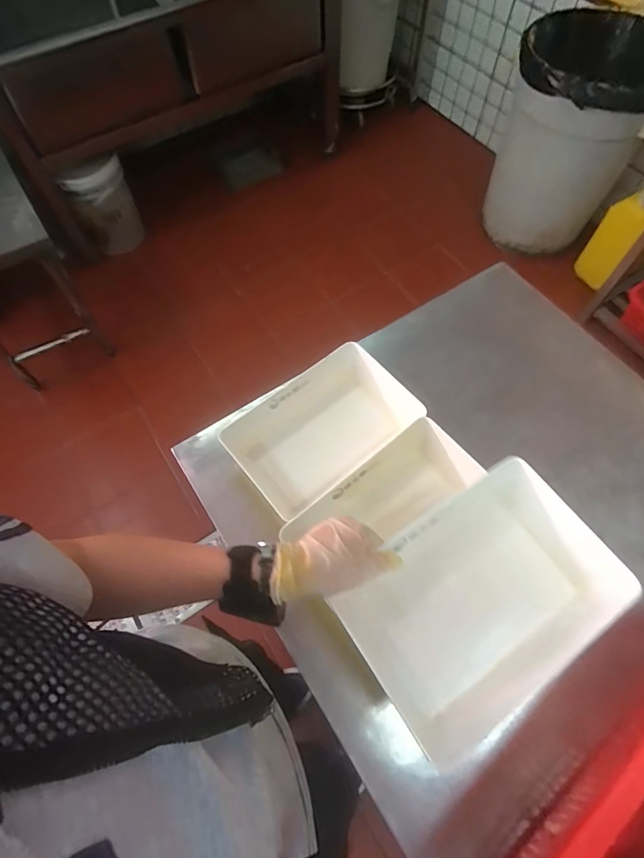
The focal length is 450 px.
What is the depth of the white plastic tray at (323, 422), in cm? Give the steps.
Edge pixels: (249, 480), (390, 373)
Actual size ≈ 29.6 cm
Apparent size = √((390 - 249)² + (480 - 373)²) = 177 px
Depth = focal length · actual size / apparent size = 450 · 29.6 / 177 = 75.3 cm
